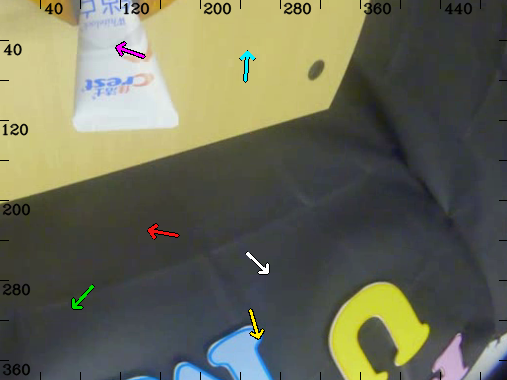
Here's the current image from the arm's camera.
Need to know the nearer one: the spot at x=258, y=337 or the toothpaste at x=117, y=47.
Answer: The toothpaste at x=117, y=47.
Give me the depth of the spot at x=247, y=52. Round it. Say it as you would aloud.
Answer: Sixteen inches.
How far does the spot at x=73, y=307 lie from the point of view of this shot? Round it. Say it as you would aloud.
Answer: Sixteen inches.
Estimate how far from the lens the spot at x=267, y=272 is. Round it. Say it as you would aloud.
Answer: Twenty-four inches.
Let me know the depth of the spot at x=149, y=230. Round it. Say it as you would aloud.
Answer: Twenty-one inches.
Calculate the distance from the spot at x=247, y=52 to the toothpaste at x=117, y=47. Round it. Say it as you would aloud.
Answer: Fourteen inches.
